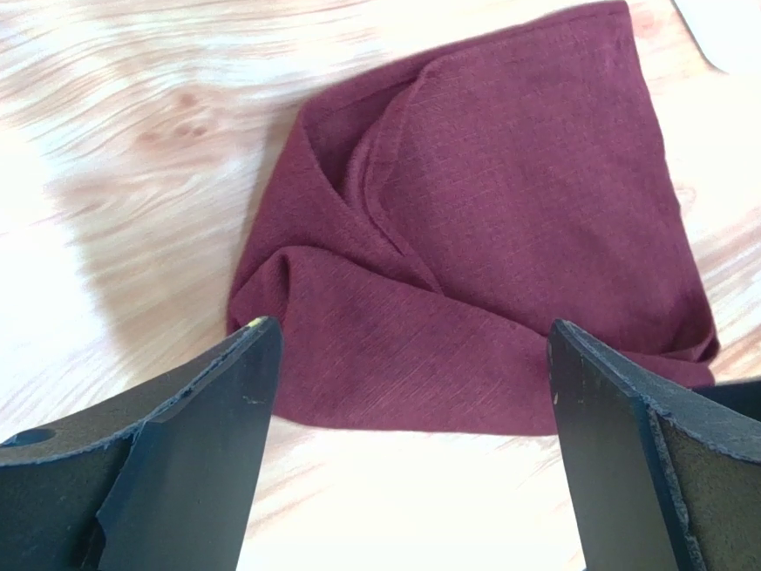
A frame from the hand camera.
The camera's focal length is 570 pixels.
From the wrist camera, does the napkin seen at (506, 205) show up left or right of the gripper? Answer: right
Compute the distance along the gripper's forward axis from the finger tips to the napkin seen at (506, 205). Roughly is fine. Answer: 11 cm
